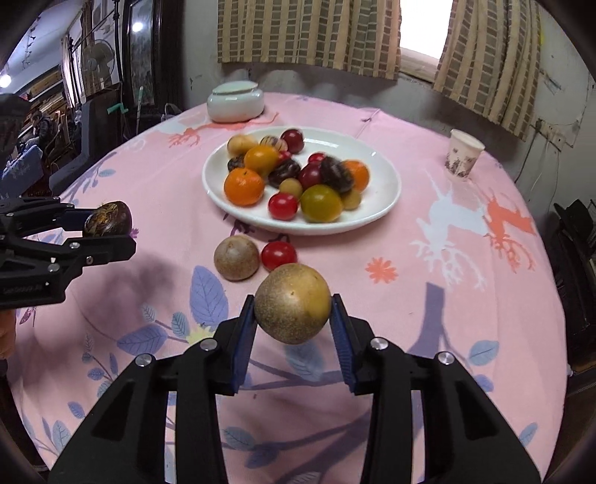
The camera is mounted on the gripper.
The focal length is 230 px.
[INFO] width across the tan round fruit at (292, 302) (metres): 0.037
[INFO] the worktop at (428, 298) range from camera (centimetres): 19.2
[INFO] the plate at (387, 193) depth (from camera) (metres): 0.266
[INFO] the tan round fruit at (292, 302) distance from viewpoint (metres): 0.101
